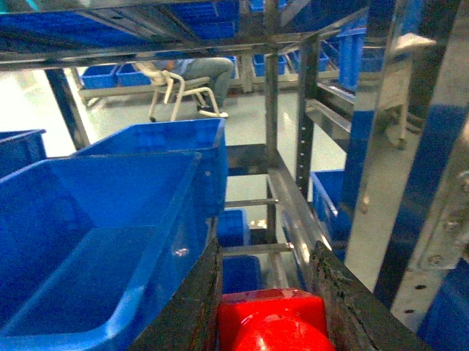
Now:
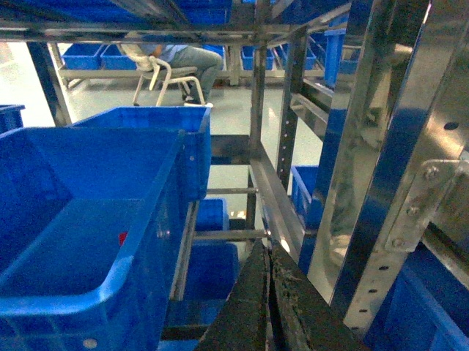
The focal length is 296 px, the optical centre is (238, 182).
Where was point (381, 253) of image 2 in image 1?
[417, 271]
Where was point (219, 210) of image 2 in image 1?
[239, 222]
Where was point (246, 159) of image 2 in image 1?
[263, 169]
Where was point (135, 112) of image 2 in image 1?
[150, 128]
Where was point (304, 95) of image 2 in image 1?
[319, 100]
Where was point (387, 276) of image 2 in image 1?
[424, 296]
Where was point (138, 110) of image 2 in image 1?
[154, 126]
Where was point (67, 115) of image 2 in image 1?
[85, 136]
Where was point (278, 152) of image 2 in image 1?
[296, 159]
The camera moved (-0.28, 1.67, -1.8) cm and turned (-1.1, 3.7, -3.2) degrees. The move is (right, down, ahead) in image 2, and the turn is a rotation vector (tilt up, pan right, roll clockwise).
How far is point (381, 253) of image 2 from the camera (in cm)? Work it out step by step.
Same point in image 1: (417, 271)
Lens distortion: small
Without the rotation = (417, 271) rotated by (1.1, -3.7, 3.2) degrees = (386, 271)
Parallax in y = 271 - 253 = 18 px
Pixels from centre = 271 - 182 = 89 px
Depth = (focal length · move down - pixels from centre · move ahead) / parallax = (296 · 1.67 - 89 · (-1.8)) / 18 = (494.32 - (-160.2)) / 18 = 654.52 / 18 = 36.4 cm
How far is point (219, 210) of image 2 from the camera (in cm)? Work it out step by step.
Same point in image 1: (239, 222)
Lens distortion: small
Without the rotation = (239, 222) rotated by (1.1, -3.7, 3.2) degrees = (218, 216)
Parallax in y = 216 - 210 = 6 px, too small to triangulate
Estimated depth ≈ 120.1 cm
